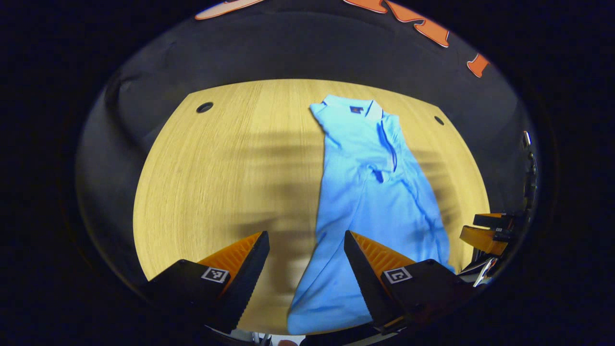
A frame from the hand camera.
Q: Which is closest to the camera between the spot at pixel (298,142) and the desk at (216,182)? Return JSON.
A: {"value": "desk at (216,182)"}
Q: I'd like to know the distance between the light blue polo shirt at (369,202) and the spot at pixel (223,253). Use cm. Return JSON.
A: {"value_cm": 22.9}
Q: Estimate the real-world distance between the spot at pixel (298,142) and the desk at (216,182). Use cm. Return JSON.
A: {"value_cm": 18.1}
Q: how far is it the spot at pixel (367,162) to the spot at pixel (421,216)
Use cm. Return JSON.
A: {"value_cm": 17.0}
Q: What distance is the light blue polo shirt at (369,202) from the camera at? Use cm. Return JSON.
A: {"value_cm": 24.3}
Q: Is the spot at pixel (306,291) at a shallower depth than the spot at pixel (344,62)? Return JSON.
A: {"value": true}
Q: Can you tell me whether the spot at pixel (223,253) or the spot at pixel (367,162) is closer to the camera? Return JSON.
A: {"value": "spot at pixel (223,253)"}
